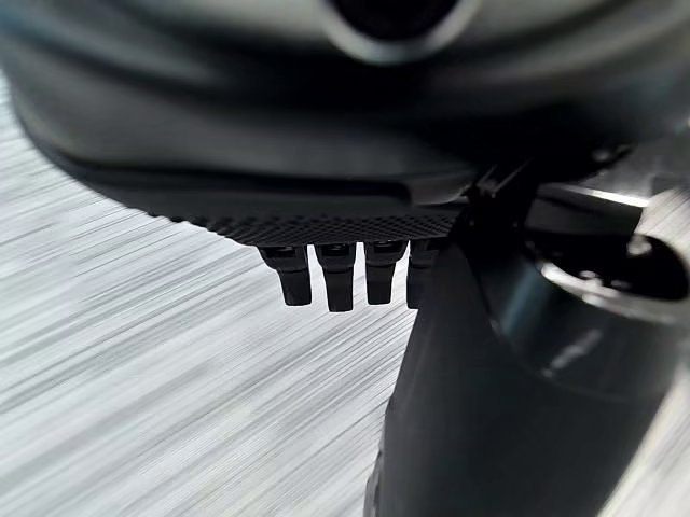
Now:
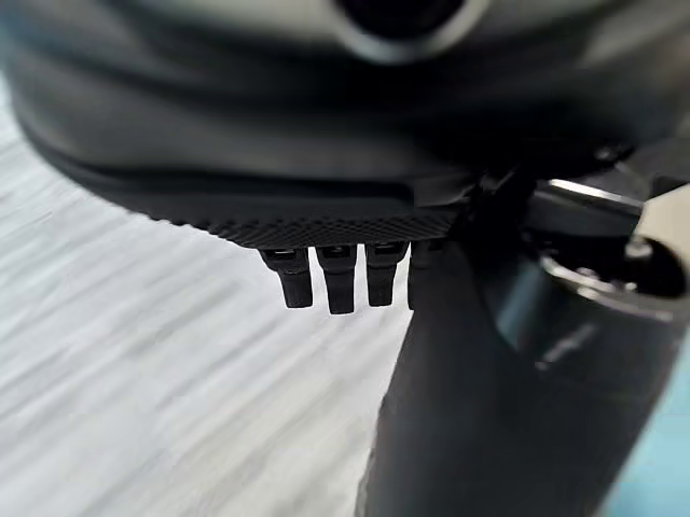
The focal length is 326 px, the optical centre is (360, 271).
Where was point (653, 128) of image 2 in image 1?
on the gripper
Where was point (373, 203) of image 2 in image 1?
on the gripper
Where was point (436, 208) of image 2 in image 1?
on the gripper
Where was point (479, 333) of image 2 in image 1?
on the gripper
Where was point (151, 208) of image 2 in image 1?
on the gripper
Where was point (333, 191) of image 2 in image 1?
on the gripper
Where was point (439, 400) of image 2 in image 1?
on the gripper
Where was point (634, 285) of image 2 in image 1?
on the gripper
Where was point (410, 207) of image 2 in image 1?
on the gripper
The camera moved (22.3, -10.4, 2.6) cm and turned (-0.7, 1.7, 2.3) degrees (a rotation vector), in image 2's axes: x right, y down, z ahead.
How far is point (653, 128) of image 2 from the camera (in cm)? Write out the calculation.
Match in image 1: it moves with the camera, so can't triangulate
Depth ≈ 5.2 cm
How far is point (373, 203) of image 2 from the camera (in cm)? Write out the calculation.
Match in image 1: it moves with the camera, so can't triangulate
Depth ≈ 6.4 cm
